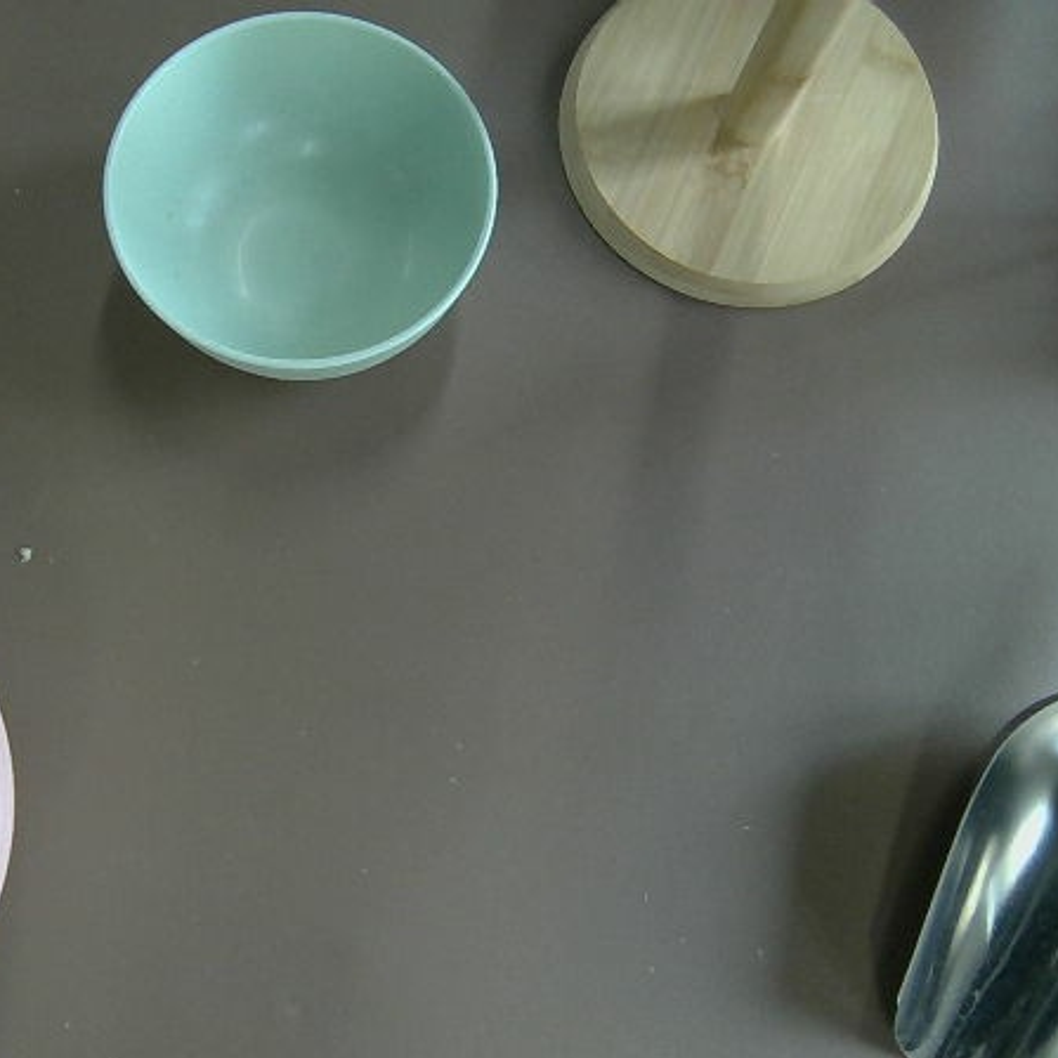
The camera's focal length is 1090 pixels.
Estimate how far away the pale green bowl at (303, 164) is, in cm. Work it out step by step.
Actual size ~ 13.1 cm
Edge pixels: (181, 334), (419, 47)
Size in pixels = sqrt((419 - 181)**2 + (334 - 47)**2) = 373 px
Distance from the camera = focal length * actual size / size in pixels = 1090 * 13.1 / 373 = 38.3 cm
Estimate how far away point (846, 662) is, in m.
0.40
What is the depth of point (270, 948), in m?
0.38
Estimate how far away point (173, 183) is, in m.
0.40
